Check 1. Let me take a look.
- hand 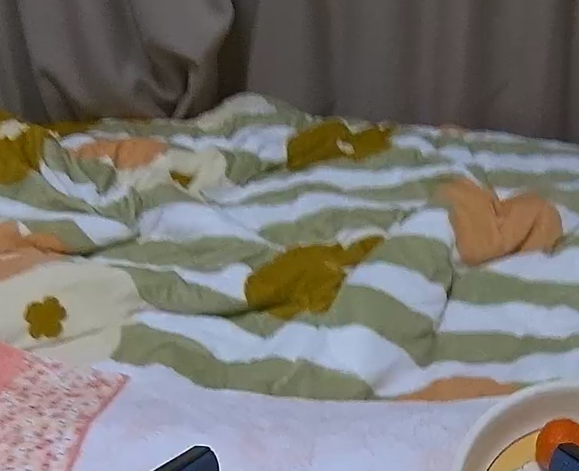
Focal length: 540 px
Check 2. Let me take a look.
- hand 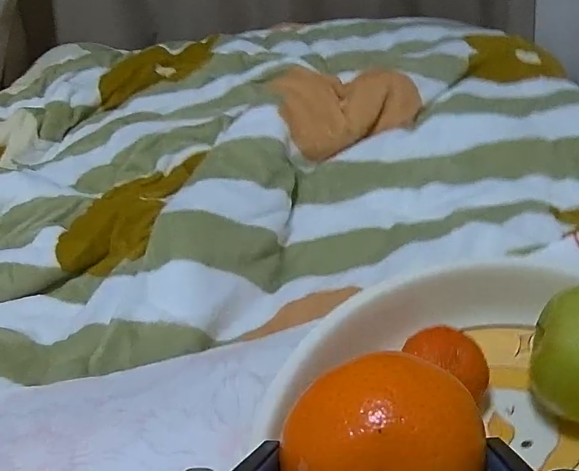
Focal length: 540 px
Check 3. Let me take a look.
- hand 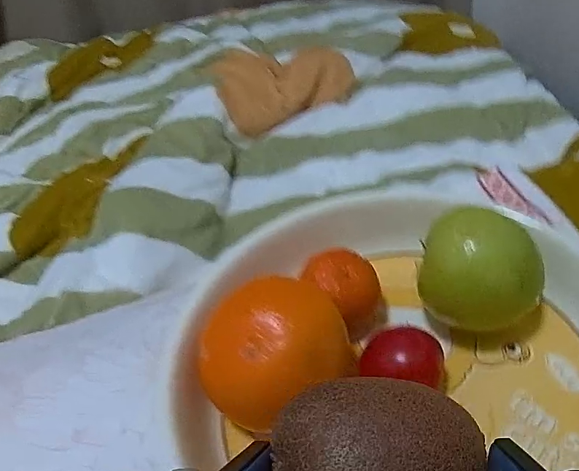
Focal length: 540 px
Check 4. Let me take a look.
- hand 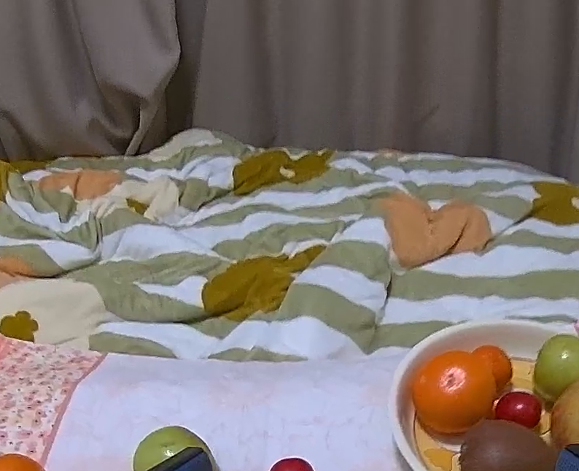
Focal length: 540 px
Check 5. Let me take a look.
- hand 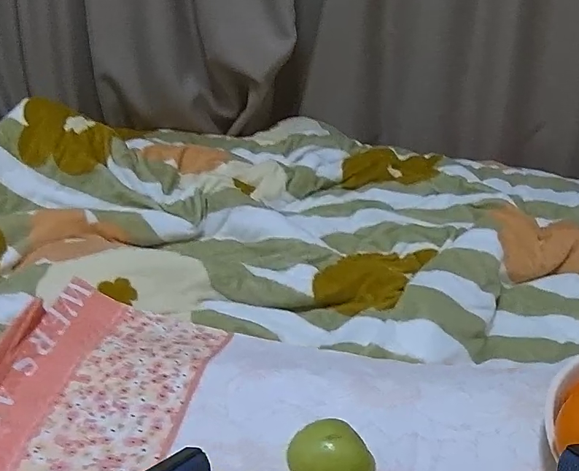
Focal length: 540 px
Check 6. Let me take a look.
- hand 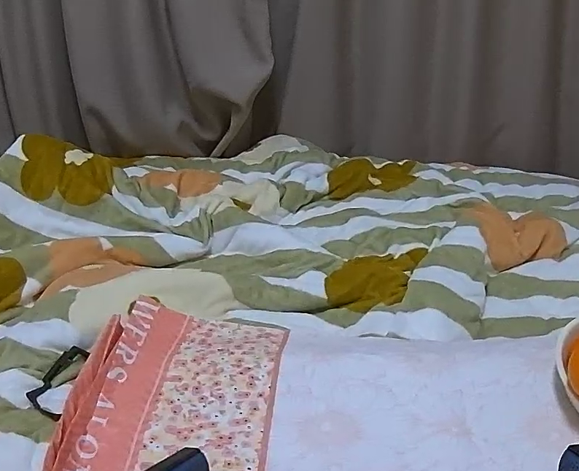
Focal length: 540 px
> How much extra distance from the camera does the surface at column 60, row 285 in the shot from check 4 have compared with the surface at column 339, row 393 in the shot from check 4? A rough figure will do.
Approx. 43 cm
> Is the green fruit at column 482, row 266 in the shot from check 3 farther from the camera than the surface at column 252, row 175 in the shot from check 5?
No
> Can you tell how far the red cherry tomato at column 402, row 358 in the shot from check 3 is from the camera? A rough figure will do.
Approx. 20 cm
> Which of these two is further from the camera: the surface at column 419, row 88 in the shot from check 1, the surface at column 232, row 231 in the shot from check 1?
The surface at column 419, row 88 in the shot from check 1
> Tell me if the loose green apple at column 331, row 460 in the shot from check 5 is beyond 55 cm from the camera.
No
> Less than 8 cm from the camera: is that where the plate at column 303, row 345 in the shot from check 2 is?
No
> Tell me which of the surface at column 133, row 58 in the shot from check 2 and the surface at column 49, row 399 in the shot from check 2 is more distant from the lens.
The surface at column 133, row 58 in the shot from check 2
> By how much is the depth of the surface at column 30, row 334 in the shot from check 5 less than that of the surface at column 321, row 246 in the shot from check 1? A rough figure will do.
39 cm
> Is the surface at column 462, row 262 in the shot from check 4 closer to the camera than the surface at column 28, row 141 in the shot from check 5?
Yes
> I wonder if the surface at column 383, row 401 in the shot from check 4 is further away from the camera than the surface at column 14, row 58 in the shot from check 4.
No
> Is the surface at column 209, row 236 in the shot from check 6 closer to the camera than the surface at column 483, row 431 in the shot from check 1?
No
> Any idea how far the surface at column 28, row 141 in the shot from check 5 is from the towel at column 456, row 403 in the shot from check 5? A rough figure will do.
Approx. 107 cm
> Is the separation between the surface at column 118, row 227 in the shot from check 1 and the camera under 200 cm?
Yes
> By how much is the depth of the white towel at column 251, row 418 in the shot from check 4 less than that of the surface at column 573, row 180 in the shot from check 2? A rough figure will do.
22 cm
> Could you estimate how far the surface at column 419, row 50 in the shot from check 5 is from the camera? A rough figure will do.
Approx. 134 cm
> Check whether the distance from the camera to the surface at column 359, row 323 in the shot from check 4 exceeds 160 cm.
No
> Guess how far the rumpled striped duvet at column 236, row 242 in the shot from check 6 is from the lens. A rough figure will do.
Approx. 108 cm
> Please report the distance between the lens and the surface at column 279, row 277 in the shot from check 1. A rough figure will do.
Approx. 77 cm
